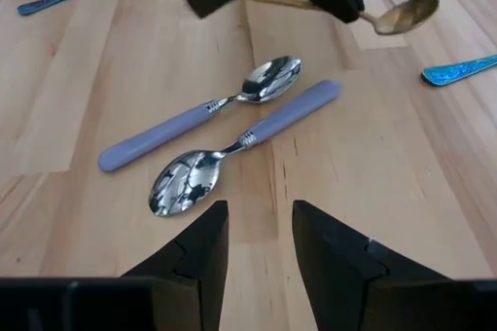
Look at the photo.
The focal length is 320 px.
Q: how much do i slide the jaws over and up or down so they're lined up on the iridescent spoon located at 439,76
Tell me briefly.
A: 6.0 in to the right and 1.1 in up, then it's aligned.
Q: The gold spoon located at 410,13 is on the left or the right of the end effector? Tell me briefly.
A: For the gold spoon located at 410,13, it's right.
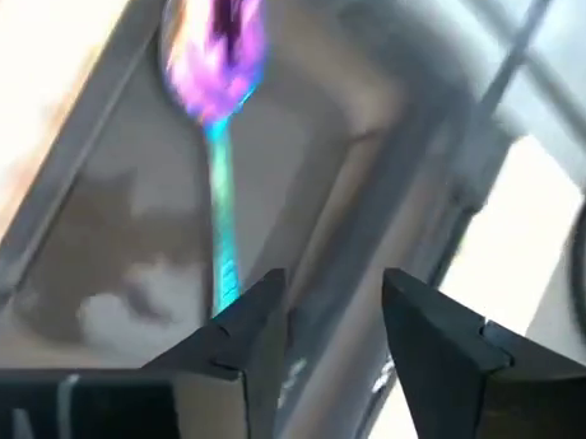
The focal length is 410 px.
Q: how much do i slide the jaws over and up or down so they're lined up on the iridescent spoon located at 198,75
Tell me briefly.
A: 2.4 in to the left and 1.9 in up, then it's aligned.
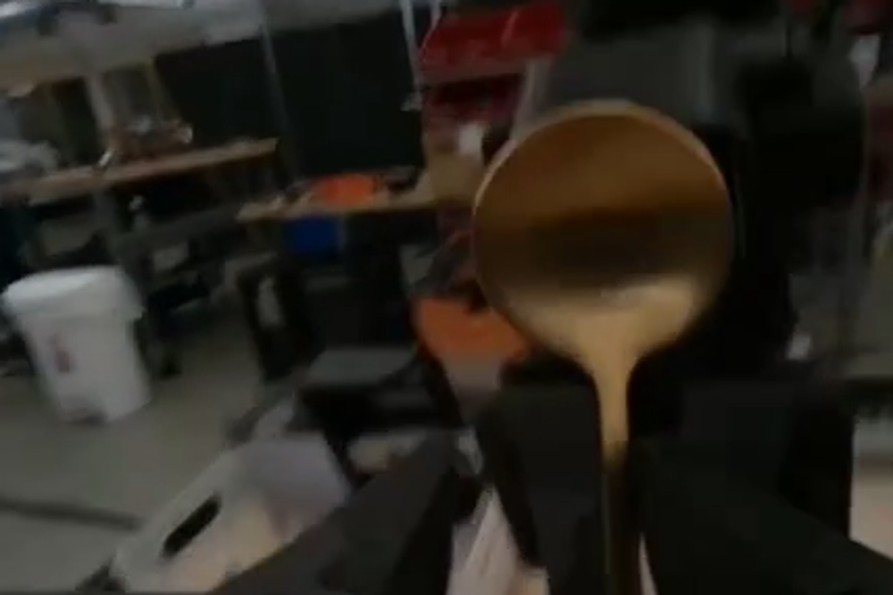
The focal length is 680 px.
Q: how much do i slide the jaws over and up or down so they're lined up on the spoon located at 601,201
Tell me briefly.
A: 0.3 in to the right and 1.6 in up, then it's aligned.
